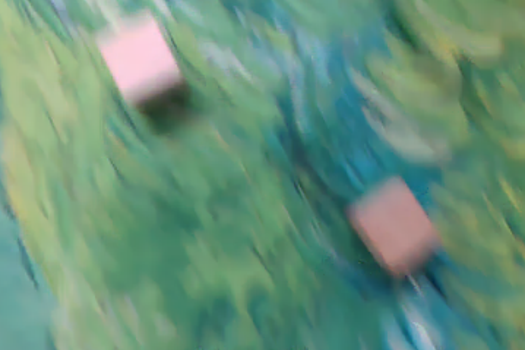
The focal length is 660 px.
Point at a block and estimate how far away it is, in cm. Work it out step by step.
Location: (389, 218)
Endpoints: (367, 248), (423, 209)
Size in pixels = √((423 − 367)² + (248 − 209)²) = 68 px
Actual size ≈ 3.2 cm
Depth = focal length × actual size / size in pixels = 660 × 3.2 / 68 = 31.1 cm
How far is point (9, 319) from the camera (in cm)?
33.7
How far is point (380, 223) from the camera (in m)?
0.315
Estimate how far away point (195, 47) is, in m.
0.341
